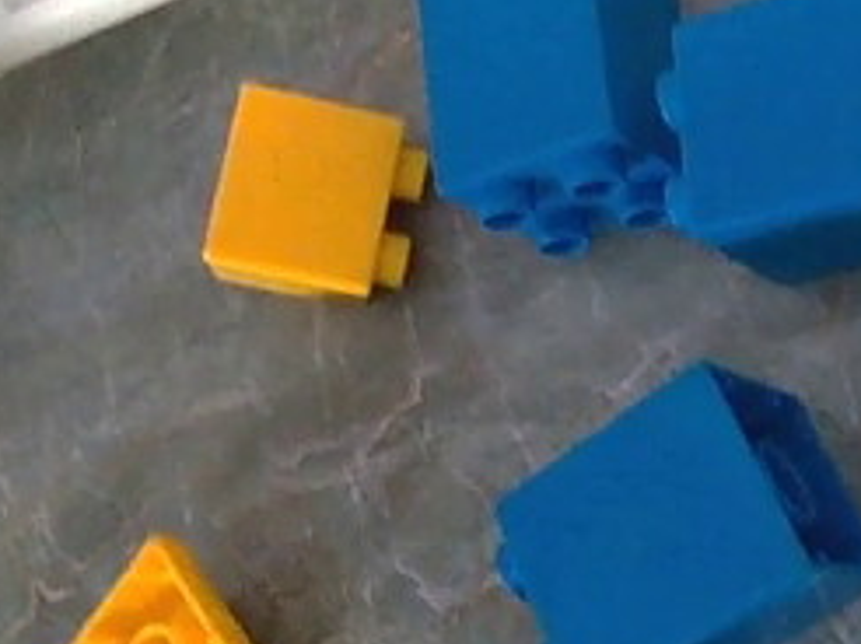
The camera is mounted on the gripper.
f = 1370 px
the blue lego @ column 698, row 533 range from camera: 7 inches
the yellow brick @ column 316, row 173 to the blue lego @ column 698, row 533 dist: 4 inches
